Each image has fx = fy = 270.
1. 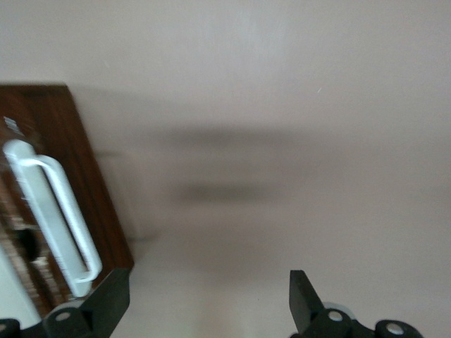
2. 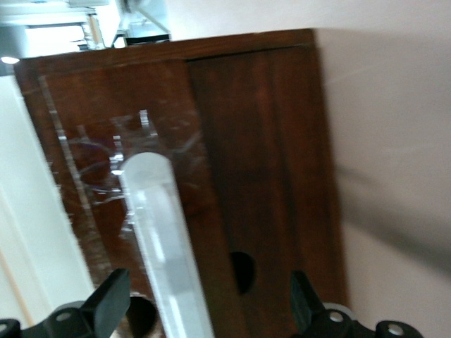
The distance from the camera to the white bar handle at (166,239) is 6.5 inches.
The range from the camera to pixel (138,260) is 7.4 inches.
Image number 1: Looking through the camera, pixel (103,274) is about 16.9 inches away.
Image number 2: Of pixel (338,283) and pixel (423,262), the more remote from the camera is pixel (338,283).
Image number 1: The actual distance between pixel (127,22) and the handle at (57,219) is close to 11.4 inches.
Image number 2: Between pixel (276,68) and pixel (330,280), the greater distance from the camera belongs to pixel (330,280).
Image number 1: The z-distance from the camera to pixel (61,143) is 15.2 inches.
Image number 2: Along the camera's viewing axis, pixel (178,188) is 7.3 inches out.
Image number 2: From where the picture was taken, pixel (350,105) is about 8.3 inches away.
